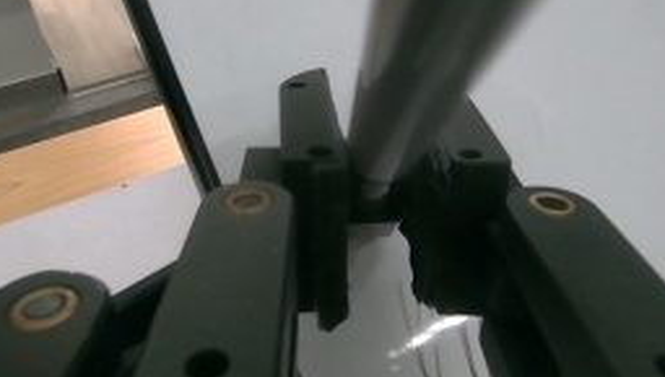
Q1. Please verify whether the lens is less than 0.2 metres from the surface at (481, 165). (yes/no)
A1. Yes

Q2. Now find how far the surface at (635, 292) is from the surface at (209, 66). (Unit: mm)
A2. Estimated: 89 millimetres.

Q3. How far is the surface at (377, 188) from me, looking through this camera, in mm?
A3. Estimated at 97 millimetres.

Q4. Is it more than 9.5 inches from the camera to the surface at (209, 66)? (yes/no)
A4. No

